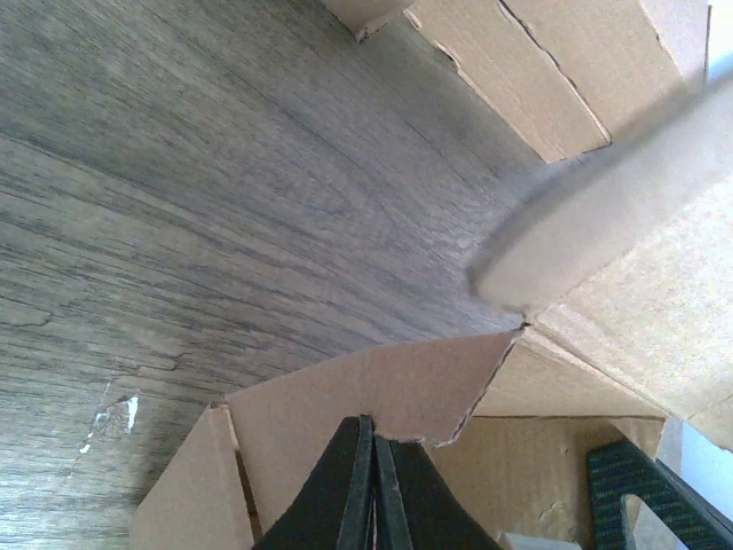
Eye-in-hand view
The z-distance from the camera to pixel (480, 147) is 31cm.
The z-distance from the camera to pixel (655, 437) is 14cm.
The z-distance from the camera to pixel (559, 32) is 25cm.
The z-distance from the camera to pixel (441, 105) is 28cm.
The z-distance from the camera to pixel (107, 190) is 16cm.
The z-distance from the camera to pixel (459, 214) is 29cm.
